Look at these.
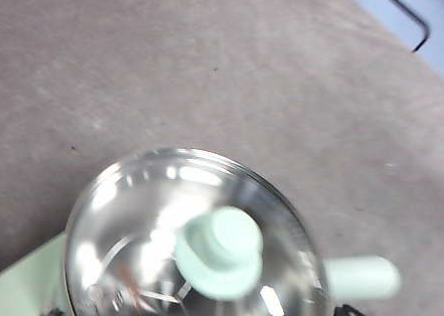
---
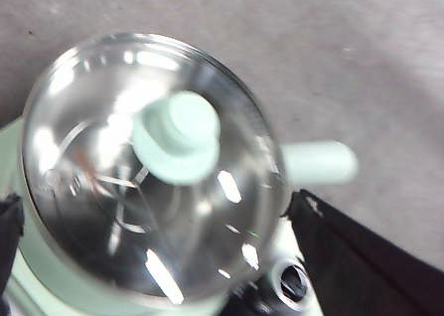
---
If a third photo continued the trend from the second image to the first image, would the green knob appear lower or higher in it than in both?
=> lower
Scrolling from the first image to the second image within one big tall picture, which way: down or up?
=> down
